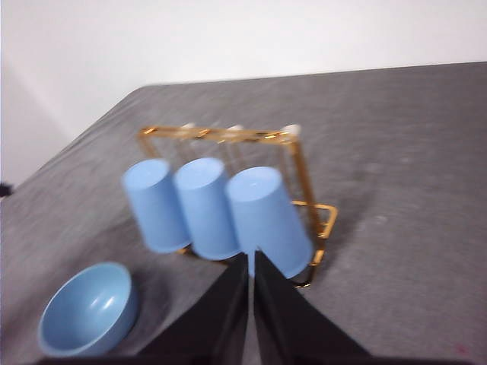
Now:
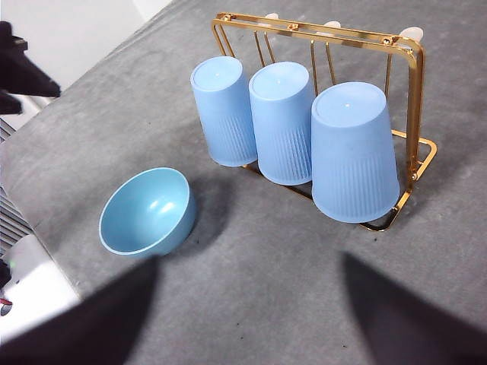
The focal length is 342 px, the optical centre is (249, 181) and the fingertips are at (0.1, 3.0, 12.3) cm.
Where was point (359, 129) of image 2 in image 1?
[264, 200]
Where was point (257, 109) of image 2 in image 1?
[185, 197]
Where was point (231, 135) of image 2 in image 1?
[166, 223]
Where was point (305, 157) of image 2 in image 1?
[231, 231]
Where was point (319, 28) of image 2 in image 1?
[224, 131]
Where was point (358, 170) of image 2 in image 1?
[272, 234]
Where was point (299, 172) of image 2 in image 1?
[229, 246]
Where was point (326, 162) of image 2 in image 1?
[247, 232]
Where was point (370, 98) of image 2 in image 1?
[269, 177]
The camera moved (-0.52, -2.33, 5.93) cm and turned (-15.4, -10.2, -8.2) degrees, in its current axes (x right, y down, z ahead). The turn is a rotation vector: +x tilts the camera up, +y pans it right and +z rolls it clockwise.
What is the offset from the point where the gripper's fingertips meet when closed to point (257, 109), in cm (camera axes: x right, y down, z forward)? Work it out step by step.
Same point in image 1: (185, 197)
Lens distortion: small
Corrected for the turn = (185, 197) rotated by (15.4, 10.2, 8.2) degrees = (251, 99)
Disparity in y = 99 − 109 = -10 px
Pixels from centre = 99 − 181 = -82 px
Depth = (focal length × move down − pixels from centre × move ahead) / disparity = (342 × (-2.33) − (-82) × 5.93) / (-10) = (-796.86 − (-486.26)) / (-10) = -310.6 / (-10) = 31.1 cm
Right of the camera = (x − centre x) × depth / focal length = (257 − 249) × 31.1 / 342 = 0.7 cm
Down from the camera = (y − centre y) × depth / focal length = (109 − 181) × 31.1 / 342 = -6.5 cm
From the fingertips = (right, down, depth) − fingertips = (0.7, -6.5, 31.1) − (0.1, 3.0, 12.3) = (0.6, -9.5, 18.8) cm
Between the fingers? no
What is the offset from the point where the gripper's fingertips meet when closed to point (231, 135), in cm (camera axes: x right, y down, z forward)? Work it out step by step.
Same point in image 1: (166, 223)
Lens distortion: small
Corrected for the turn = (166, 223) rotated by (15.4, 10.2, 8.2) degrees = (230, 123)
Disparity in y = 123 − 135 = -12 px
Pixels from centre = 123 − 181 = -58 px
Depth = (focal length × move down − pixels from centre × move ahead) / disparity = (342 × (-2.33) − (-58) × 5.93) / (-12) = (-796.86 − (-343.94)) / (-12) = -452.92 / (-12) = 37.7 cm
Right of the camera = (x − centre x) × depth / focal length = (231 − 249) × 37.7 / 342 = -2.0 cm
Down from the camera = (y − centre y) × depth / focal length = (135 − 181) × 37.7 / 342 = -5.1 cm
From the fingertips = (right, down, depth) − fingertips = (-2.0, -5.1, 37.7) − (0.1, 3.0, 12.3) = (-2.1, -8.1, 25.4) cm
Between the fingers? no
